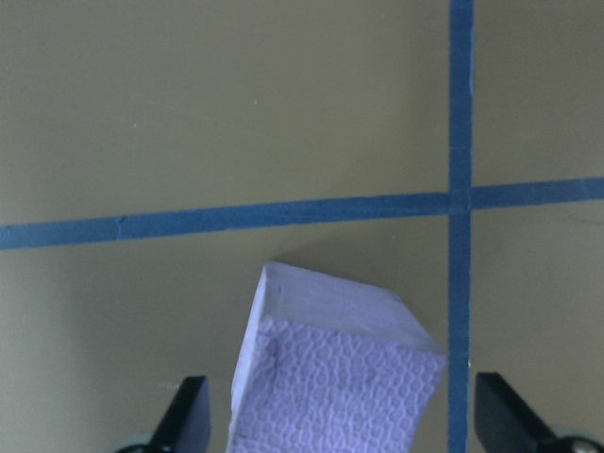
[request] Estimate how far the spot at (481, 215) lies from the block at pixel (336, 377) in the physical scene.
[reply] 10.2 cm
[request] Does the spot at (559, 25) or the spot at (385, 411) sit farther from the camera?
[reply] the spot at (559, 25)
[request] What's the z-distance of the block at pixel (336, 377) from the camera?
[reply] 12.8 cm
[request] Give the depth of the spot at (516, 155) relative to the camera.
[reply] 18.4 cm
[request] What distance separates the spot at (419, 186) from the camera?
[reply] 18.4 cm
